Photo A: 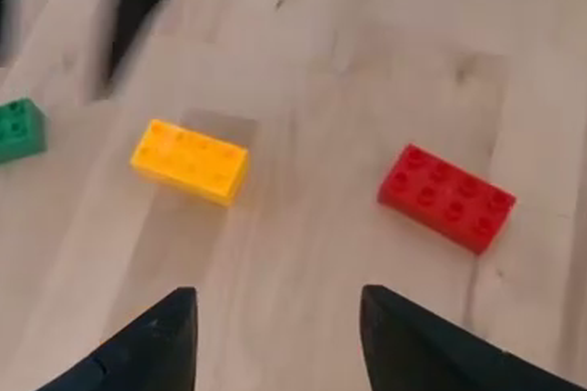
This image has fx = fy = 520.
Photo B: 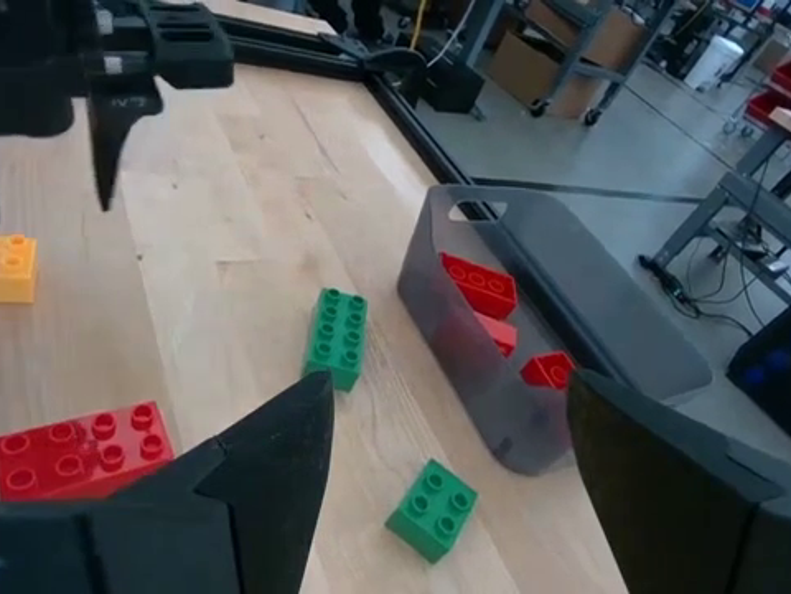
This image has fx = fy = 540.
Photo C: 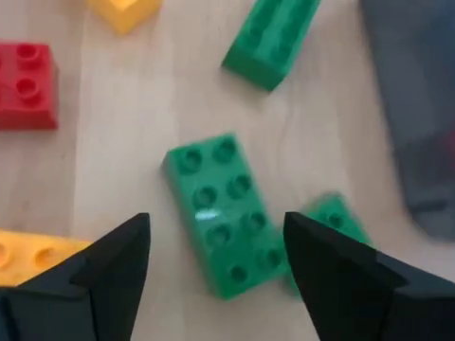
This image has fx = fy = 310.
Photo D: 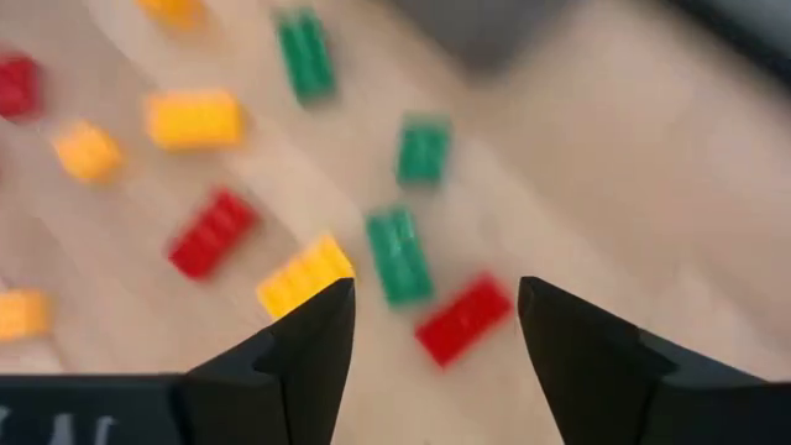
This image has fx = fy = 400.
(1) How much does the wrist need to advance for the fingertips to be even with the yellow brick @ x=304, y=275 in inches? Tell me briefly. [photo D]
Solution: The yellow brick @ x=304, y=275: 5.4 inches.
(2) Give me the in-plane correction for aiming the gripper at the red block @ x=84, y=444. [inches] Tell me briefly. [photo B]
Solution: 5.7 inches to the left and 3.2 inches down, then it's aligned.
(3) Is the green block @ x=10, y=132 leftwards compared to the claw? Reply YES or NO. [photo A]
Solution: YES
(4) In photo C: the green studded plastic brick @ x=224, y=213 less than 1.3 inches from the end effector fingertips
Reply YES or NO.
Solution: YES
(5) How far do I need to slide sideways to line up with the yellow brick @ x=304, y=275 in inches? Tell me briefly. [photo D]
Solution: Looks like 2.8 inches to the left.
